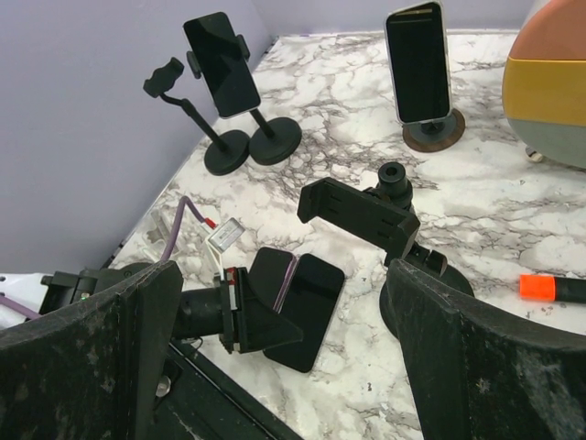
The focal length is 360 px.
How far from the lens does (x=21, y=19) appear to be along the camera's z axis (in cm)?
57.9

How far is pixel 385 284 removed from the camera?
46.9 centimetres

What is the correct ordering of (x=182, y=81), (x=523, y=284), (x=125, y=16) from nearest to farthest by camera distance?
(x=523, y=284) < (x=125, y=16) < (x=182, y=81)

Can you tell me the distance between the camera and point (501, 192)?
474mm

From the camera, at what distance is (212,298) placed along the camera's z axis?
418mm

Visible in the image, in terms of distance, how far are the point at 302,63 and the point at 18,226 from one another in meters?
0.667

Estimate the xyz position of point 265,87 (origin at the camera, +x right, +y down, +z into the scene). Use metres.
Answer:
(-0.069, -0.313, 0.831)

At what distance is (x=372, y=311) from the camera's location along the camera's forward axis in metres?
0.470

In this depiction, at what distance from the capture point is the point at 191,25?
0.510 meters

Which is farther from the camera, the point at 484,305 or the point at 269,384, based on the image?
the point at 269,384

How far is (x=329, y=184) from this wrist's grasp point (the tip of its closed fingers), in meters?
0.097

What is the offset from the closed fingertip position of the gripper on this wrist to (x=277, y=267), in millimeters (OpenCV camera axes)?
(-22, 49, 408)

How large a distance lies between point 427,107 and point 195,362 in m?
0.507

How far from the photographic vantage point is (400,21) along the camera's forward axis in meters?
0.466

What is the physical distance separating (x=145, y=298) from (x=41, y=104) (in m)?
0.695

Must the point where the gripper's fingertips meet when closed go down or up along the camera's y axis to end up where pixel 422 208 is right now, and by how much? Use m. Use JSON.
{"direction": "up", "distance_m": 0.040}

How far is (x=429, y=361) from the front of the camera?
103mm

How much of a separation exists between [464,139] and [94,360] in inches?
22.31

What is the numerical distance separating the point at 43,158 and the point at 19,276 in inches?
14.97

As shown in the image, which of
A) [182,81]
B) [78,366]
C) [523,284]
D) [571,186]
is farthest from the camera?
[182,81]

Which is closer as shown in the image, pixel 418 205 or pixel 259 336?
pixel 259 336

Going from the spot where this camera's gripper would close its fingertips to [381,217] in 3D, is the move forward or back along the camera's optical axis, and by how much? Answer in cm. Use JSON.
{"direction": "forward", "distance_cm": 6.5}

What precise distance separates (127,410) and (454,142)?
553 mm

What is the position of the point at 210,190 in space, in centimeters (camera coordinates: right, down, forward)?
(-17.5, -6.6, 73.3)

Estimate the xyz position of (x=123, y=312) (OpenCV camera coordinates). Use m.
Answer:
(-0.049, 0.025, 0.100)

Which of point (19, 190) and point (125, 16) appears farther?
point (125, 16)

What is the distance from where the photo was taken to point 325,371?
0.457 metres
